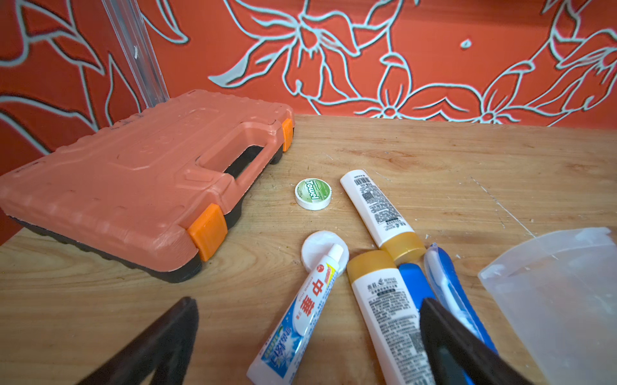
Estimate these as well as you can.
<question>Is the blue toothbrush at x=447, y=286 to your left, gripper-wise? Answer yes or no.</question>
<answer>no</answer>
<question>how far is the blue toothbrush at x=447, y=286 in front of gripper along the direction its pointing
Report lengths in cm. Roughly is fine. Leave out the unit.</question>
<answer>6</answer>
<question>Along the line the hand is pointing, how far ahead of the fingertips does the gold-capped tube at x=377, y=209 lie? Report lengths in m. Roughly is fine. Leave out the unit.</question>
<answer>0.13</answer>
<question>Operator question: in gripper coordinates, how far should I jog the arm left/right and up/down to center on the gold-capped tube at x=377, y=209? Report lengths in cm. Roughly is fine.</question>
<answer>right: 7; down: 4</answer>
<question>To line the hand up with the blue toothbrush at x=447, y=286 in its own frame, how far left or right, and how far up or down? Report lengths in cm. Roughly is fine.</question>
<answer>right: 11; down: 6</answer>
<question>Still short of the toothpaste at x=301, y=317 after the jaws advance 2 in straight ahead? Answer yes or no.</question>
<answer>no</answer>
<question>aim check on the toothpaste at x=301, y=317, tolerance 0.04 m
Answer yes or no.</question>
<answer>no</answer>
